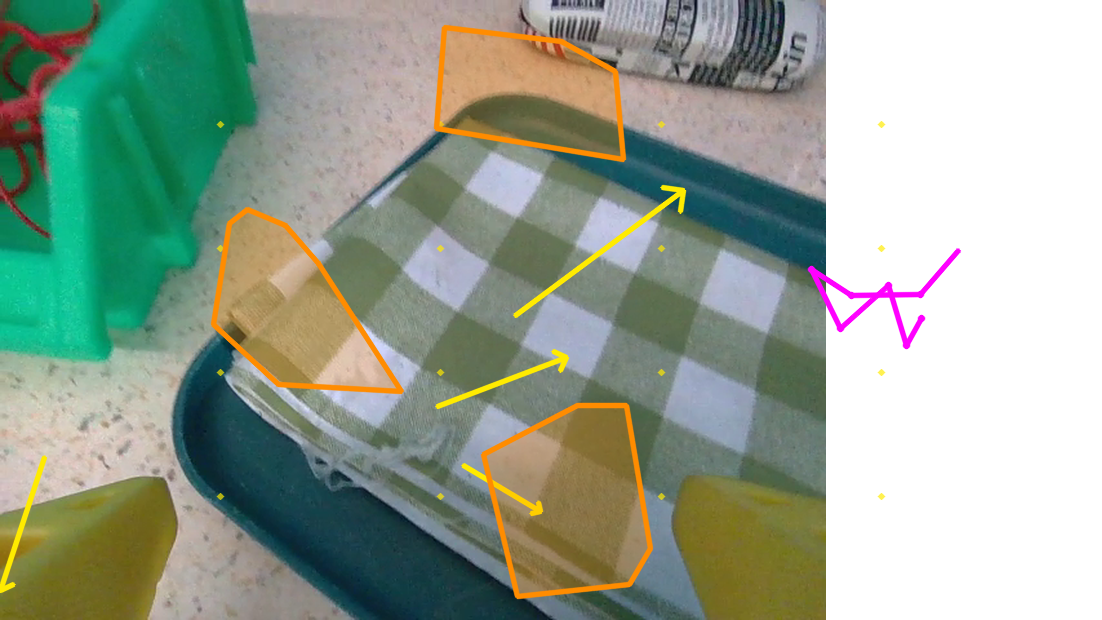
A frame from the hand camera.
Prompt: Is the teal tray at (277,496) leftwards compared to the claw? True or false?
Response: True

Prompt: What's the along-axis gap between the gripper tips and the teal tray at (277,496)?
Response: 34 mm forward.

